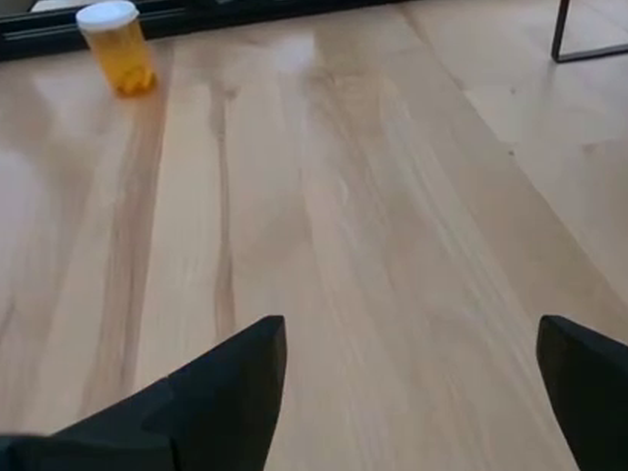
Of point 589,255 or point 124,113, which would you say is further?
point 124,113

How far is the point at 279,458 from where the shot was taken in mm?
195

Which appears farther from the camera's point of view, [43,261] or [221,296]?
[43,261]

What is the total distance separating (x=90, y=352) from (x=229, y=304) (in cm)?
6.9

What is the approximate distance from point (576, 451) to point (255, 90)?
1.275 ft

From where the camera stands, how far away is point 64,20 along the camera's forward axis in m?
0.550

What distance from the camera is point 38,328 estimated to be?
10.37 inches

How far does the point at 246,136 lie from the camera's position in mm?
374

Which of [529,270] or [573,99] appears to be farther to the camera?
[573,99]

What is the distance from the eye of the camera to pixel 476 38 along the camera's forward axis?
1.478 ft

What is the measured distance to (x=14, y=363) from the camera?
249mm

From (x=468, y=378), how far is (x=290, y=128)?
0.770 ft

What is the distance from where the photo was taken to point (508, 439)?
0.606 feet

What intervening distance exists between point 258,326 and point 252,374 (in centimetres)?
1.7

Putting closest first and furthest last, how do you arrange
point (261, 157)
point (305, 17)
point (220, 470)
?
point (220, 470) < point (261, 157) < point (305, 17)

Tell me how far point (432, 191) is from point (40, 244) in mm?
240

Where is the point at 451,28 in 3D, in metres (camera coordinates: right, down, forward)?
(0.136, -0.204, 0.476)

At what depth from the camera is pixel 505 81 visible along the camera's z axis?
15.29 inches

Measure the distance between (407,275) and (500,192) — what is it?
0.088 m

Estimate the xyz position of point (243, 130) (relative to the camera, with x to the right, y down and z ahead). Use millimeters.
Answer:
(-52, -79, 382)

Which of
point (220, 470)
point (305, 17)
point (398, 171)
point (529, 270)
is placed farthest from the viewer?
point (305, 17)

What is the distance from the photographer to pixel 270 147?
1.180ft

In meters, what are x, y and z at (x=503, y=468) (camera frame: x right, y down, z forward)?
(0.072, 0.089, 0.177)
